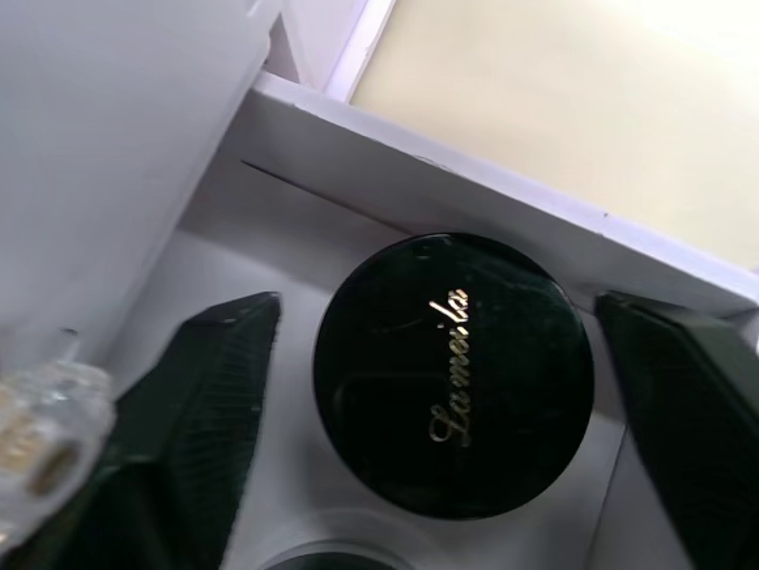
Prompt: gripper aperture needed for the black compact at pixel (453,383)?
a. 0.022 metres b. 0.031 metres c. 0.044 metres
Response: c

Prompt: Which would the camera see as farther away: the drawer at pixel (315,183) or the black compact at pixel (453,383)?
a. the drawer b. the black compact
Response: a

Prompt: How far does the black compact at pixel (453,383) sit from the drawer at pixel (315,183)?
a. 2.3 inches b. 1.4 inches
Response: a

